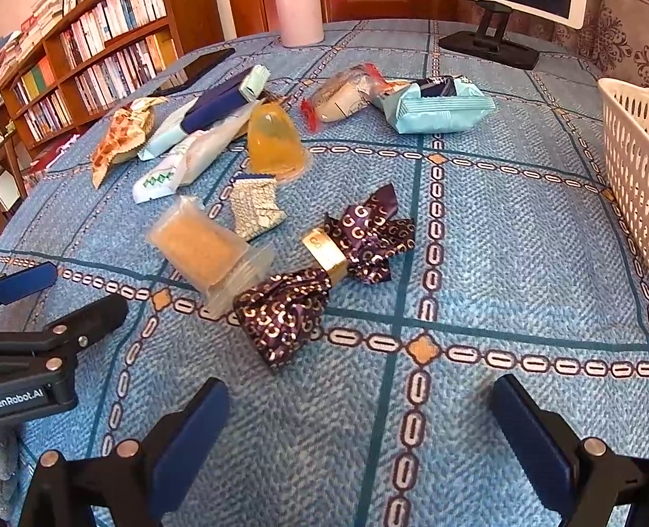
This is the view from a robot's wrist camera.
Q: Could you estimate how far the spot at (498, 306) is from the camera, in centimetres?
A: ~12.2 centimetres
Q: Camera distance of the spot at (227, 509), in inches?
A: ~3.5 inches
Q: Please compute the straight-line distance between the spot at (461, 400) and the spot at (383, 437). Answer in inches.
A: ~1.3 inches
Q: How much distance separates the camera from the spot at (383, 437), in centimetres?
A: ~10.0 centimetres
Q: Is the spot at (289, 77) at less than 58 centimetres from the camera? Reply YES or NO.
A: YES
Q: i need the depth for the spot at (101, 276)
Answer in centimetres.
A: ~17.1 centimetres
